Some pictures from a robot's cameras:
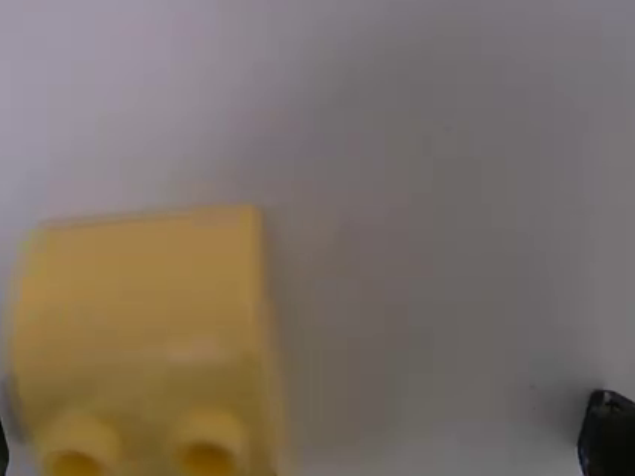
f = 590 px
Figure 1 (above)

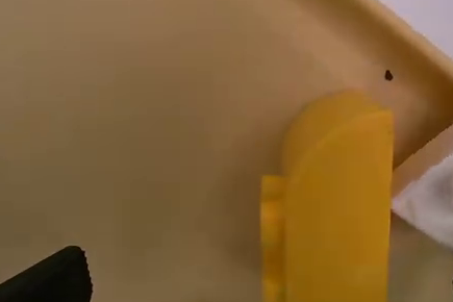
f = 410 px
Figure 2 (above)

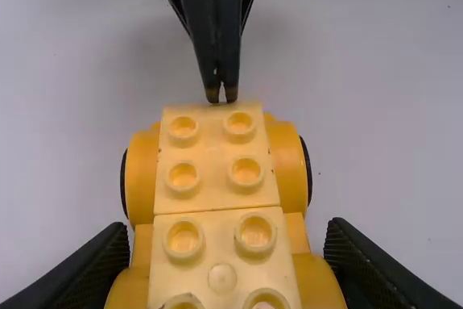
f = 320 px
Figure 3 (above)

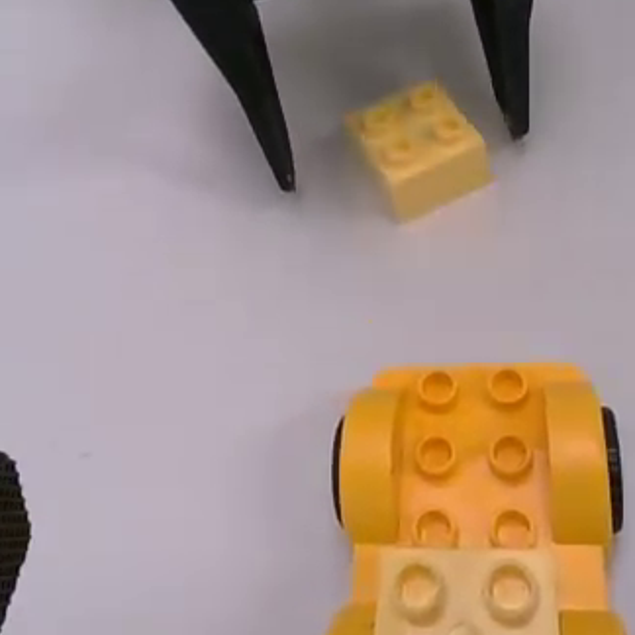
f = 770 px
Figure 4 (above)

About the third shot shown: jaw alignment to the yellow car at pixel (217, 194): Left by 0.003 meters; up by 0.021 meters
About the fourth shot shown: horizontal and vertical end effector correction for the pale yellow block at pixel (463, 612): Right by 0.012 meters; down by 0.047 meters
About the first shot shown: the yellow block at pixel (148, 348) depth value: 0.069 meters
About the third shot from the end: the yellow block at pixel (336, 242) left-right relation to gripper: Right
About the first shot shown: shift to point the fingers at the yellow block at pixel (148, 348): Left by 0.017 meters; up by 0.028 meters
